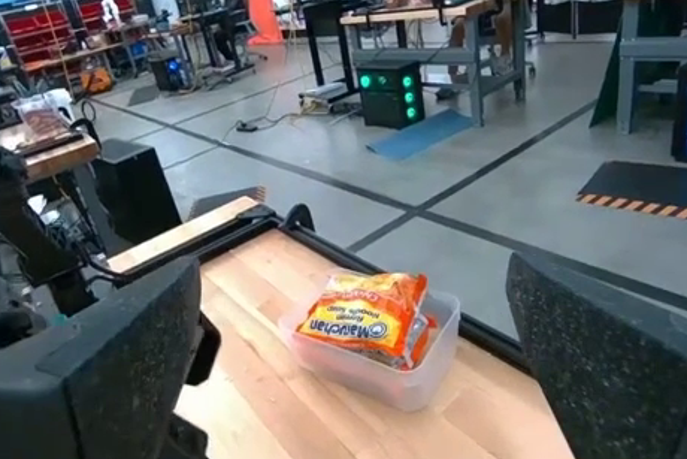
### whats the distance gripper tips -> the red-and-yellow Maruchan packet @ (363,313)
approximately 43.7 centimeters

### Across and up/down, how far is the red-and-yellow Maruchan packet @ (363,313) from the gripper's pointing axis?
5.2 centimeters right and 24.8 centimeters down

